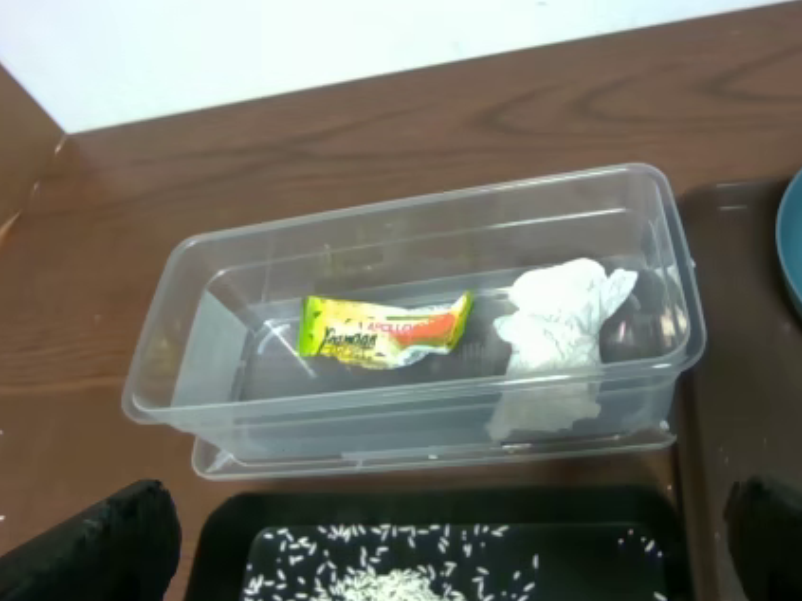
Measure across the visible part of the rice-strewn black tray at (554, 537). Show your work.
True span: about 27.9 cm
Edge pixels: (196, 560), (685, 560)
Apparent span = 685 - 196 = 489 px
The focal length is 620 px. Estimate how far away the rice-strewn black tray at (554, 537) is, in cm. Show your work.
Depth = focal length * true span / apparent span = 620 * 27.9 / 489 = 35.4 cm
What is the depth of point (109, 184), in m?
0.660
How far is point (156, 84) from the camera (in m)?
0.680
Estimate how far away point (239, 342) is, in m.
0.449
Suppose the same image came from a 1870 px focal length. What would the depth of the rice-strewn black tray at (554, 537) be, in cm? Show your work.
Depth = focal length * true span / apparent span = 1870 * 27.9 / 489 = 106.7 cm
